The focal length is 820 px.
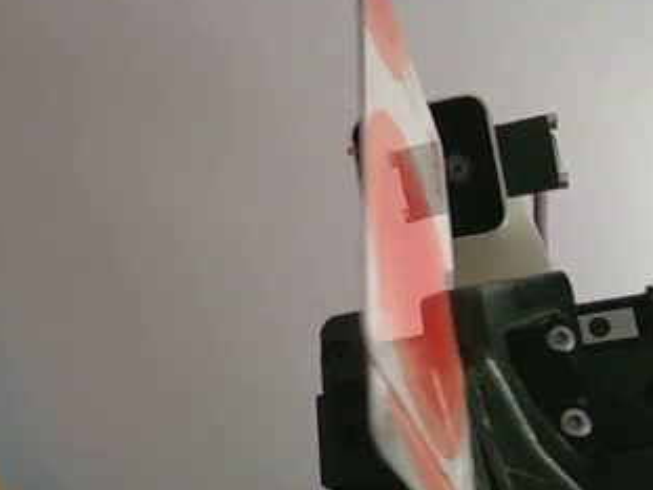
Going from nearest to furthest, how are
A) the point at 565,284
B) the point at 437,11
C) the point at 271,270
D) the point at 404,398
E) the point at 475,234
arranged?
the point at 404,398
the point at 565,284
the point at 475,234
the point at 437,11
the point at 271,270

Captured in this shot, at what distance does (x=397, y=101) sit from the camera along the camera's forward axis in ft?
0.45

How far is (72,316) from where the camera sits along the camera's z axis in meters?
0.72

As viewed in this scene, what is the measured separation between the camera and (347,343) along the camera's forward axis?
0.23 m

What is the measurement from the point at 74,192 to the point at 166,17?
6.57 inches

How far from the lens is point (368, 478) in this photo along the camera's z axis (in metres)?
0.23

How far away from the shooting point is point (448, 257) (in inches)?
6.18

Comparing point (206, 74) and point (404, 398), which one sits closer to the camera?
point (404, 398)

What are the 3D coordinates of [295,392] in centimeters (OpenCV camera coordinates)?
(-2.7, 12.8, 71.9)

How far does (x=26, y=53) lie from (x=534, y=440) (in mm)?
640

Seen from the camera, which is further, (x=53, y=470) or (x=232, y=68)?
(x=53, y=470)

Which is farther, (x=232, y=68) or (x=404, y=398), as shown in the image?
(x=232, y=68)

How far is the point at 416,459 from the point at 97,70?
0.65m

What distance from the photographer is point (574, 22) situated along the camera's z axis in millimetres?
651

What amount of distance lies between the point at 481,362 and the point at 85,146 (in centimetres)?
61.3

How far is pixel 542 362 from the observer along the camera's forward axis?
0.20 m

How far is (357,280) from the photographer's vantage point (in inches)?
27.44

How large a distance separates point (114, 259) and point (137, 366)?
9.7 centimetres

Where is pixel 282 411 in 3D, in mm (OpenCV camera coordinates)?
(-38, 146, 722)

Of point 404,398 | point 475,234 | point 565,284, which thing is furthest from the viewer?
point 475,234

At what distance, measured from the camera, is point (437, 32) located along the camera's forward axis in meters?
0.66

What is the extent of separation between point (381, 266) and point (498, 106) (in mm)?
585

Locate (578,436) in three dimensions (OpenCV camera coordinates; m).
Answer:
(0.060, 0.045, 0.193)
